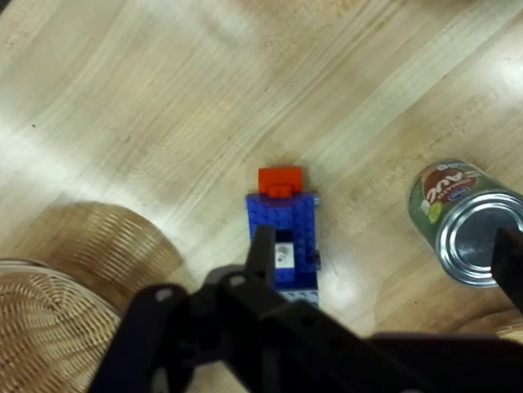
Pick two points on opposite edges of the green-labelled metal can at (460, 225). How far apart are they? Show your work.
Physical size ≈ 5.8 cm
Opposite edges: (433, 250), (506, 186)
Size in the image = √((506 − 433)² + (250 − 186)²) = 97 px
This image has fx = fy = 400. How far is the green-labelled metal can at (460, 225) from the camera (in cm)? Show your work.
Distance from the camera = focal length × physical size / size in the image = 400 × 5.8 / 97 = 23.9 cm
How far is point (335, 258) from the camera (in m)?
0.334
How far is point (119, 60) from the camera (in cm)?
27.7
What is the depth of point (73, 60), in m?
0.277
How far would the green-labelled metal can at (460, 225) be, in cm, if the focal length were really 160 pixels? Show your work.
Distance from the camera = focal length × physical size / size in the image = 160 × 5.8 / 97 = 9.6 cm
